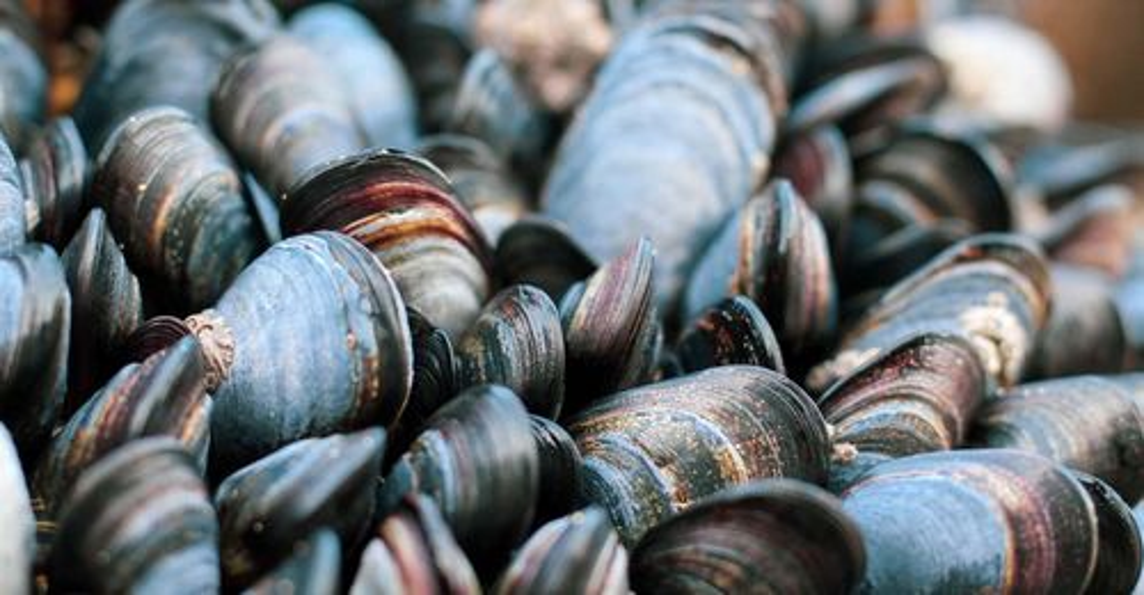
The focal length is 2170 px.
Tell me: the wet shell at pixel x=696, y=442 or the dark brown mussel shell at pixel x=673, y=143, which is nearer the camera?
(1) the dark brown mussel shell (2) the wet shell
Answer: (2)
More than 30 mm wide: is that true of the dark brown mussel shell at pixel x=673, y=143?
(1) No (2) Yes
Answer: (2)
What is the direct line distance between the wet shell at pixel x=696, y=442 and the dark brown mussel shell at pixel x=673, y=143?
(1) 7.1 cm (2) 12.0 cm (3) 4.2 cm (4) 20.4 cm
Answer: (2)
